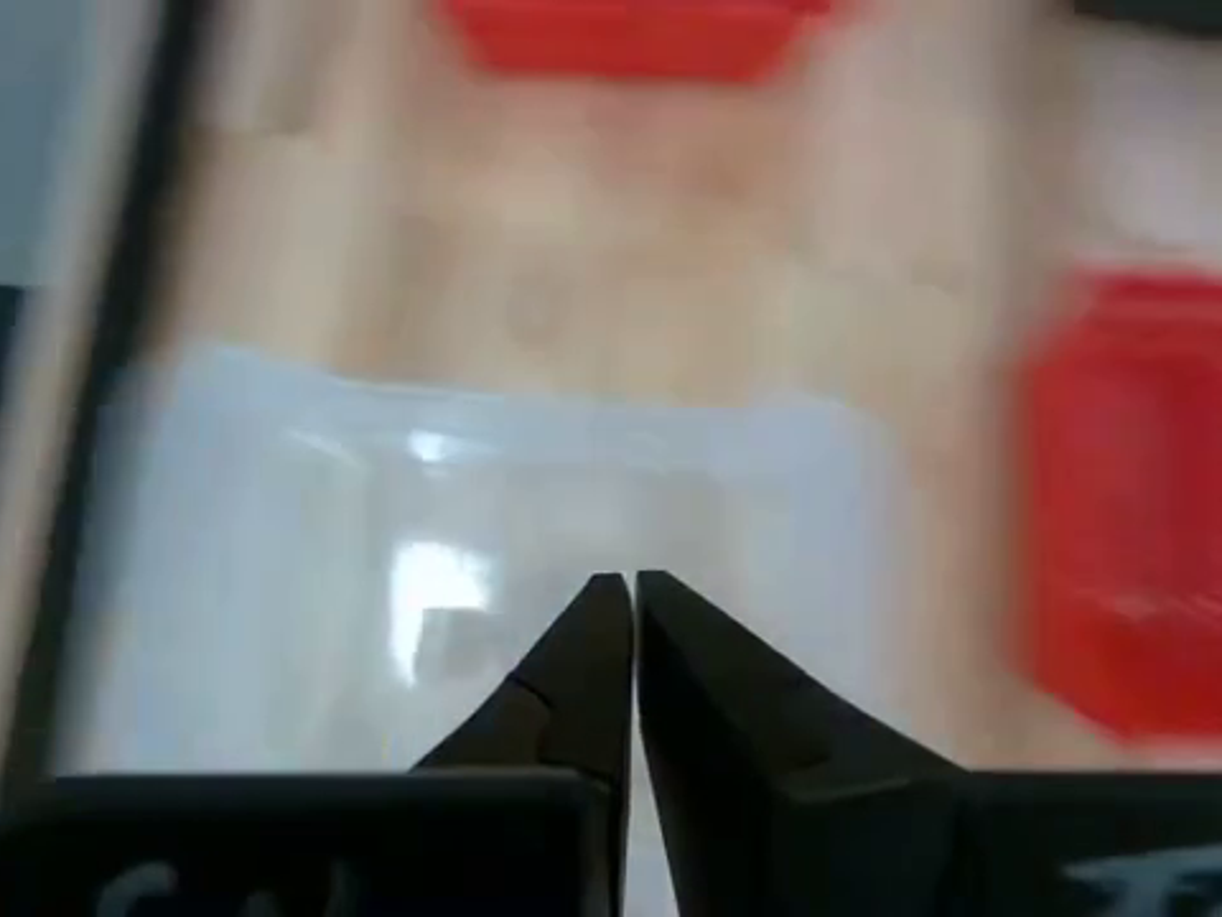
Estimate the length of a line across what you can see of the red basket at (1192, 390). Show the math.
Real size ~ 15.7 cm
Edges: (1191, 278), (1191, 737)
Size in the image = 737 - 278 = 459 px
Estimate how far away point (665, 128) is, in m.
0.33
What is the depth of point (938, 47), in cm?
34.0
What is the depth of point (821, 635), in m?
0.31
